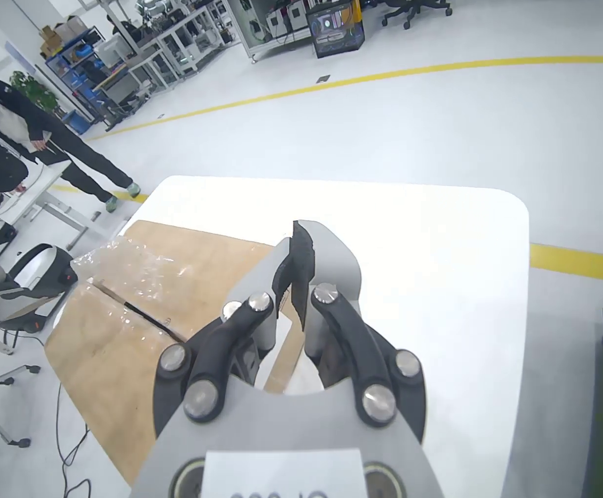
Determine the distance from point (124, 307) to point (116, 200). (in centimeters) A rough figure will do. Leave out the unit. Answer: 261
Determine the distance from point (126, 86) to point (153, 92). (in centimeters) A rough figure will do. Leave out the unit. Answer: 50
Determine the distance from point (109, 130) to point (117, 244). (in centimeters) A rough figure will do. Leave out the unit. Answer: 547
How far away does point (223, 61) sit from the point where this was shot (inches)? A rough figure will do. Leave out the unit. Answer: 148
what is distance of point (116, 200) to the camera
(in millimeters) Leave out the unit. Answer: 2230
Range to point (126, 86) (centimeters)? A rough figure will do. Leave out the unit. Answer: 389
